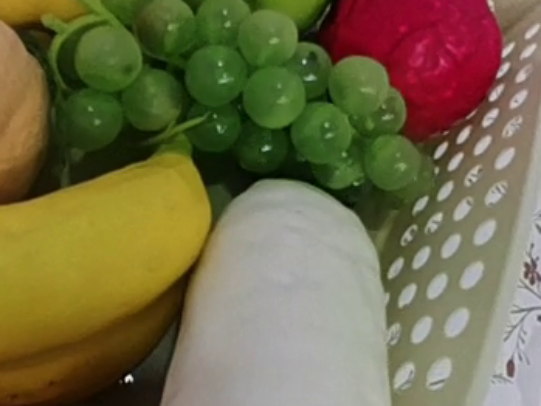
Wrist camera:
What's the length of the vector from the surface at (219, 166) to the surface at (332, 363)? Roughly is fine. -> From the surface at (219, 166) to the surface at (332, 363) it is 9 cm.
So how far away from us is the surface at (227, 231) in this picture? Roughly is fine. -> The surface at (227, 231) sits 14 cm from the camera.
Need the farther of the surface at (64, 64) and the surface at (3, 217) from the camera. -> Out of the surface at (64, 64) and the surface at (3, 217), the one further from the camera is the surface at (64, 64).
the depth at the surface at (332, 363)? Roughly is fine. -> In camera coordinates, the surface at (332, 363) has a depth of 10 cm.
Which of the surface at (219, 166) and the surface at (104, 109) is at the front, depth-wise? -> Of the surface at (219, 166) and the surface at (104, 109), the camera is closer to the surface at (104, 109).
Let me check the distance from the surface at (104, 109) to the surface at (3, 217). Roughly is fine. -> A straight line from the surface at (104, 109) to the surface at (3, 217) would be 5 cm long.
